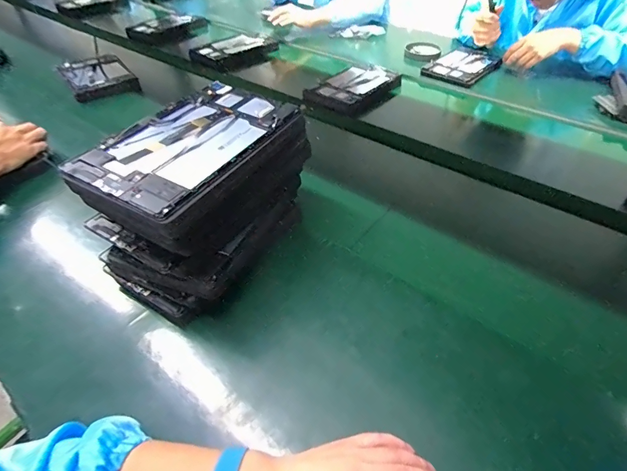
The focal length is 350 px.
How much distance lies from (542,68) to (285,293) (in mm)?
1202

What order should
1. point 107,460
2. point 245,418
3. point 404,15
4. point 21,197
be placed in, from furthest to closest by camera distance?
point 404,15 > point 21,197 > point 245,418 > point 107,460

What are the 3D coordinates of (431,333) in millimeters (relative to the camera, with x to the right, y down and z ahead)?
(144, 119, 414)

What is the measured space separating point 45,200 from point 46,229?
94 mm

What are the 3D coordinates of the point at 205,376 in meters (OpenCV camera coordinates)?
(-0.119, 0.159, 0.418)

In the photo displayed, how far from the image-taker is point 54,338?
1.595 feet

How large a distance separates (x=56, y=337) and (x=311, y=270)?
32.7cm

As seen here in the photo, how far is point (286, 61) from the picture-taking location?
1.30 m

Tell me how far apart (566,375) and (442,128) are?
0.91m

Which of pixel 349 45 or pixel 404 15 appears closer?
pixel 349 45

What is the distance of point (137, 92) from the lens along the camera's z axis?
1.10 meters

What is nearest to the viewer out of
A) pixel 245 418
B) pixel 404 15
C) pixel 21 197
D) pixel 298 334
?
pixel 245 418

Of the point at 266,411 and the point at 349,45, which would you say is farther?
the point at 349,45

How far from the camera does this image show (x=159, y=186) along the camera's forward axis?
37.9cm

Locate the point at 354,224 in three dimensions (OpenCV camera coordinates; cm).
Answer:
(7.0, -1.8, 57.7)

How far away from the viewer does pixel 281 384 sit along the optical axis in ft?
1.31

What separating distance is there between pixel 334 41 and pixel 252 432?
1333 mm

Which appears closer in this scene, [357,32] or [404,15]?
[357,32]

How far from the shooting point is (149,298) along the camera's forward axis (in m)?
0.47

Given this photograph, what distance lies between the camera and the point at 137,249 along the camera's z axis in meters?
0.43

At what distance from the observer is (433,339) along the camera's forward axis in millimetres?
409

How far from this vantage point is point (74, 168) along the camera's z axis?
41.0cm

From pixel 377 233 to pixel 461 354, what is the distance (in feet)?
0.77
